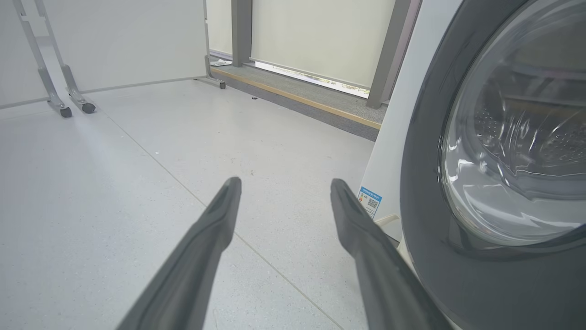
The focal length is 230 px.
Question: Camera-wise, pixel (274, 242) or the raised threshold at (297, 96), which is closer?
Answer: pixel (274, 242)

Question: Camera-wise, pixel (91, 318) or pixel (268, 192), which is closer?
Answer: pixel (91, 318)

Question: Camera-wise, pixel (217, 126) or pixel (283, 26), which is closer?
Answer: pixel (217, 126)

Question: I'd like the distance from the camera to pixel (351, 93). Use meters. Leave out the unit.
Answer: 1.68

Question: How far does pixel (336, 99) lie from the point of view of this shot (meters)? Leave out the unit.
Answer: 1.60

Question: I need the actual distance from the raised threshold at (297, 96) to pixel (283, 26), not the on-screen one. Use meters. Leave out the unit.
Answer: 0.64

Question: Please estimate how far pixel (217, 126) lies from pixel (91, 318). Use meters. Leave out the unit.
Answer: 1.02

